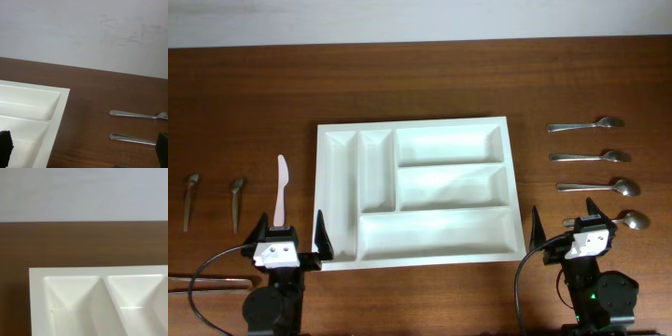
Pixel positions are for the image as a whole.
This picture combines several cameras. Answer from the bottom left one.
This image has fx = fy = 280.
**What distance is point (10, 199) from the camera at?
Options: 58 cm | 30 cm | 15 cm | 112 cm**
58 cm

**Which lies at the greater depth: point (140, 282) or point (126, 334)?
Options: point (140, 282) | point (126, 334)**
point (140, 282)

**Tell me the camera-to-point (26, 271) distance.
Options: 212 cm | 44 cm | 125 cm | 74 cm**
44 cm

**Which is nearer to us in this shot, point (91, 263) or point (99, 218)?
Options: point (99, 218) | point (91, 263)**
point (91, 263)

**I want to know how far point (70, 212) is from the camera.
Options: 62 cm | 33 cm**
62 cm

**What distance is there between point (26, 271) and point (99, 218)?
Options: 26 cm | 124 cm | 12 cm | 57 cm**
26 cm

